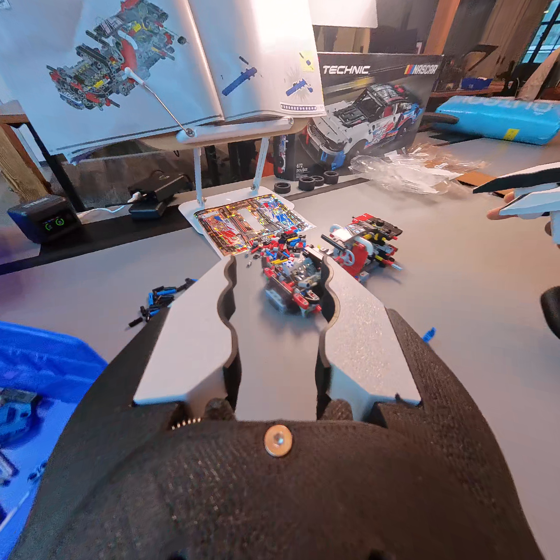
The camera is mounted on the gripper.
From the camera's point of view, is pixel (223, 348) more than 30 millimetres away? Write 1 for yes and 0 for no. 1
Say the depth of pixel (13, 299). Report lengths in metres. The camera is 0.318 metres from pixel (13, 299).
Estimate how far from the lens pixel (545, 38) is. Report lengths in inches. 164.4 inches.
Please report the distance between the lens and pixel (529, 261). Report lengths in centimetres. About 39.6 centimetres from the camera.
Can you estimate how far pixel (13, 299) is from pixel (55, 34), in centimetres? Around 32.8 centimetres, point to point.
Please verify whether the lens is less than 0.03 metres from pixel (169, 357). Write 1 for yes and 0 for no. 0
